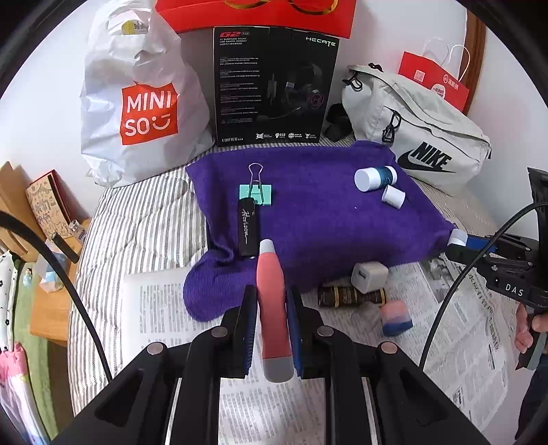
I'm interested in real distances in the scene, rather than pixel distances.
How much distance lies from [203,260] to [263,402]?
0.14 metres

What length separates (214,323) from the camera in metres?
0.18

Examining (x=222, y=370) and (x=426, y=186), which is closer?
(x=222, y=370)

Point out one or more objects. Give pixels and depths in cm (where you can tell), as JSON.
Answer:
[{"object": "wooden bedside stand", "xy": [50, 314]}, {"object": "grey Nike bag", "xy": [418, 137], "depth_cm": 29.3}, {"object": "dark bottle", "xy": [349, 296], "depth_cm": 19.9}, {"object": "blue-and-white bottle", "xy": [375, 178], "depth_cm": 28.6}, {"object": "grey cap", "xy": [278, 369], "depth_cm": 9.5}, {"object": "teal binder clip", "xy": [260, 193], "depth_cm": 26.8}]

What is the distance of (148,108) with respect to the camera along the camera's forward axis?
20.2 centimetres

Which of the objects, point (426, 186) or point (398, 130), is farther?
point (426, 186)

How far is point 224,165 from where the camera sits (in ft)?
0.96

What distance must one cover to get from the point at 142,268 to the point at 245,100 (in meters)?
0.31

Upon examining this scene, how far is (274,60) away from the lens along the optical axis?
0.824 feet

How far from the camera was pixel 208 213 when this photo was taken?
0.22 metres

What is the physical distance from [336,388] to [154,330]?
18.6 centimetres

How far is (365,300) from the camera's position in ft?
0.64

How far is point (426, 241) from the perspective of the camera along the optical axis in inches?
8.56

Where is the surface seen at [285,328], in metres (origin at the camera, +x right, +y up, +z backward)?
(0.008, -0.049, -0.106)

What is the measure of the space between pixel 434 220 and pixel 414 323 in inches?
6.62

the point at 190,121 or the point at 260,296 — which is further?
the point at 190,121

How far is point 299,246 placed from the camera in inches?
9.38

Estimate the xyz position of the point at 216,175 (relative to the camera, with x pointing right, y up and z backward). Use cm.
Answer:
(-7.6, 8.8, -27.9)
